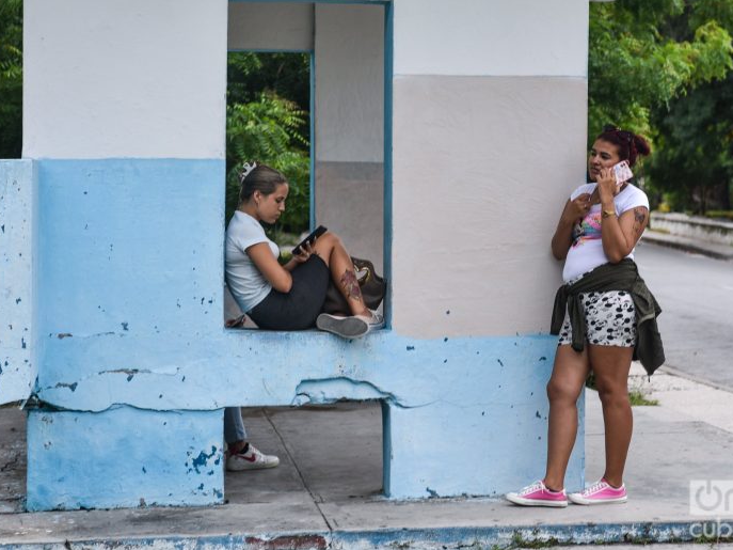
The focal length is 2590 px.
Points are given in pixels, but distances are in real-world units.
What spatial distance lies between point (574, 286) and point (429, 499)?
4.17 feet

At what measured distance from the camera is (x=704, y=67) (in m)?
32.4

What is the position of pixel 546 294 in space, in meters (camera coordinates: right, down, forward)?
(0.89, 0.09, 12.73)

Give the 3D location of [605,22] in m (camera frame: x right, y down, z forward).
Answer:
(2.60, -2.74, 28.17)

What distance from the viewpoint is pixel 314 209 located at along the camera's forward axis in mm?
18829

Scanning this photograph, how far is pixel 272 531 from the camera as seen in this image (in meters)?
11.3

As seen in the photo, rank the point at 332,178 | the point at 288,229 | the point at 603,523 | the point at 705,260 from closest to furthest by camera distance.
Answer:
the point at 603,523, the point at 332,178, the point at 288,229, the point at 705,260

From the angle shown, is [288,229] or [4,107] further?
[288,229]

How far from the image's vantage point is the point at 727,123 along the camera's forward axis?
202 feet

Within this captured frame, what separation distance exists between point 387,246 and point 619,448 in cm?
148

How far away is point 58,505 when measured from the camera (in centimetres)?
1211

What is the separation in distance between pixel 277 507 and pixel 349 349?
82 cm

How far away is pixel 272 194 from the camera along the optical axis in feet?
42.1

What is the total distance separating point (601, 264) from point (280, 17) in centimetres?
679

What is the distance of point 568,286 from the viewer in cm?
1236

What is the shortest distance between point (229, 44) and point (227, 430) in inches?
193

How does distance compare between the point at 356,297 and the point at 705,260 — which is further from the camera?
the point at 705,260

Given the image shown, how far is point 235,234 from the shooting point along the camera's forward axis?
12618 mm

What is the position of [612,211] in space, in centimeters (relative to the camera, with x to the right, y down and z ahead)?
(112, -29, 1180)

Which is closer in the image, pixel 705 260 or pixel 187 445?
pixel 187 445

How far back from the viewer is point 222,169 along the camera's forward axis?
12.1 meters

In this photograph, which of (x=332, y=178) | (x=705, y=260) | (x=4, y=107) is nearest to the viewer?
(x=332, y=178)

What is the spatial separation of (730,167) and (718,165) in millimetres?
1508
